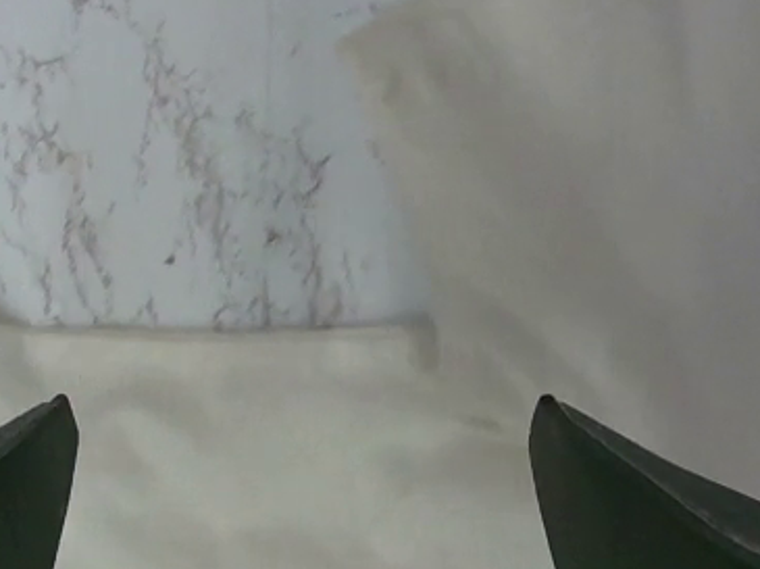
Prompt: The distance from the gripper fingertips to the cloth seen at (677, 126) is what?
(A) 4.2 in (B) 1.2 in (C) 2.2 in (D) 0.6 in
Response: (A) 4.2 in

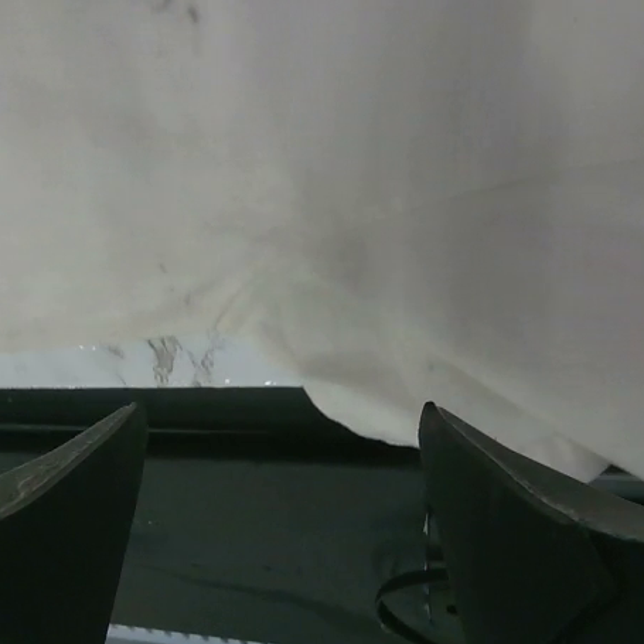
Prompt: The distance from the gripper fingertips to the cloth seen at (467, 205) is what?
(A) 6.8 in (B) 13.9 in (C) 3.3 in
Response: (C) 3.3 in

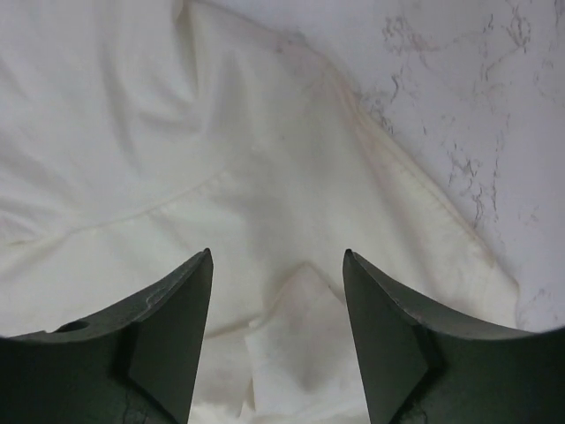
Prompt: The distance from the gripper fingertips to the cloth seen at (171, 130) is what?
(A) 2.3 in (B) 4.2 in (C) 1.3 in
Response: (B) 4.2 in

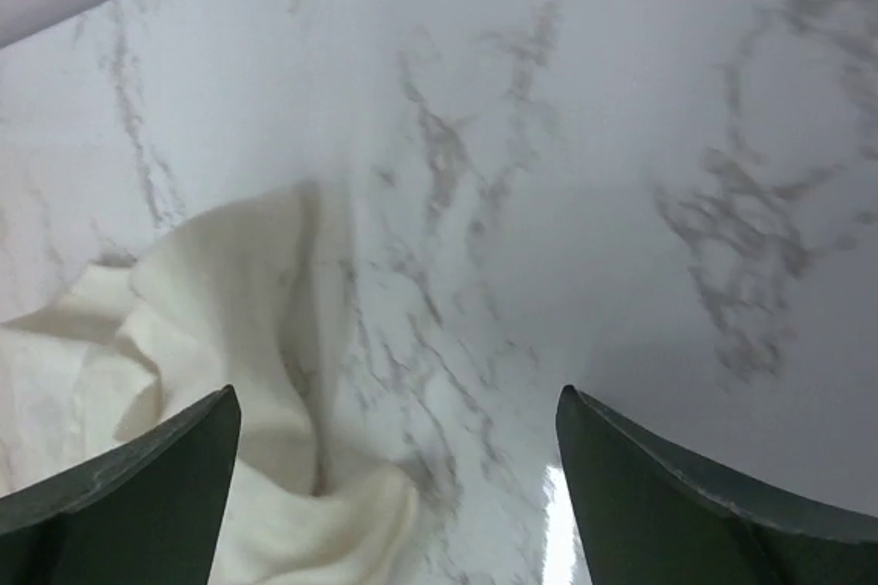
Prompt: The distance from the gripper fingertips to the cloth seen at (135, 343) is what?
(A) 5.9 in (B) 2.8 in (C) 12.2 in (D) 25.3 in
Response: (A) 5.9 in

